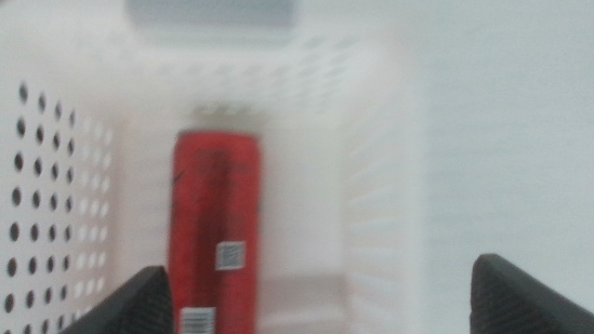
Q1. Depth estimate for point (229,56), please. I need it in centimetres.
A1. Along the camera's viewing axis, point (229,56) is 25.7 centimeters out.

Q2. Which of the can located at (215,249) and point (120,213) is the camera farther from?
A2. Of the can located at (215,249) and point (120,213), the more remote from the camera is point (120,213).

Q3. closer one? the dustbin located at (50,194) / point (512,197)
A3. Of the dustbin located at (50,194) and point (512,197), the camera is closer to the dustbin located at (50,194).

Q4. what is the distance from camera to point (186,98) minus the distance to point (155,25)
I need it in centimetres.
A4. In this image, point (186,98) is behind point (155,25) by roughly 7.6 centimeters.

